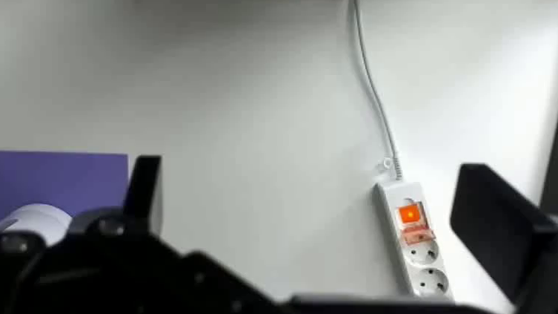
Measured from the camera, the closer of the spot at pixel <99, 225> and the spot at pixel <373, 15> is the spot at pixel <99, 225>.
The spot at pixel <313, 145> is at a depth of 705mm.
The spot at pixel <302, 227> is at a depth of 724mm.
